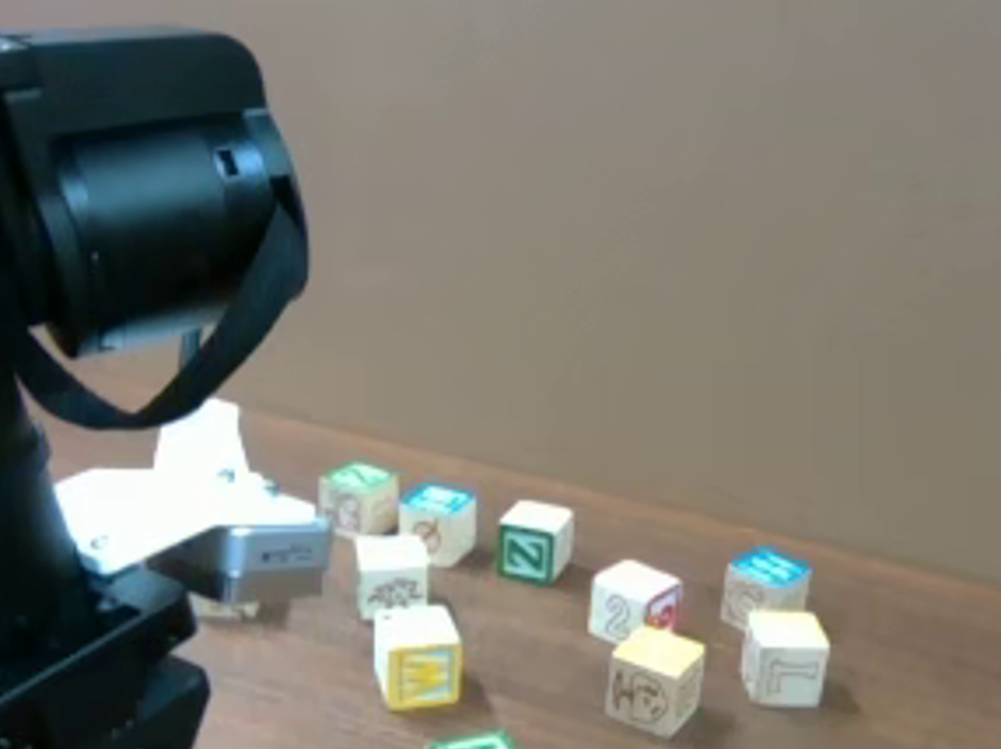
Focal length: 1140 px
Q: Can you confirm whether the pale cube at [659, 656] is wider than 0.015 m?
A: Yes
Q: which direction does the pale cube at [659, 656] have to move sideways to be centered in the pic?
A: left
